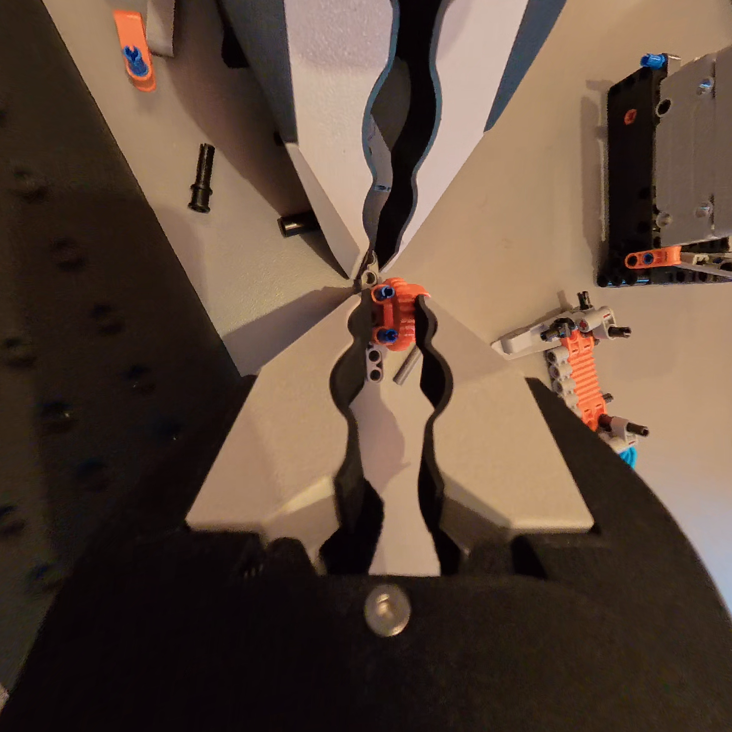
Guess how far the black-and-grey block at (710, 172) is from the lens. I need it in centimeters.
14.2 centimeters.
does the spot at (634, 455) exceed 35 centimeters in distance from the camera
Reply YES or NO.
NO.
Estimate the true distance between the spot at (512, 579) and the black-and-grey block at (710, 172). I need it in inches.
7.1 inches.
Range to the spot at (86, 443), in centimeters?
13.0 centimeters.
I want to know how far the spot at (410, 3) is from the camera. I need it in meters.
0.098 meters.
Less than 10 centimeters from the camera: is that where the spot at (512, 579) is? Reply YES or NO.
YES.
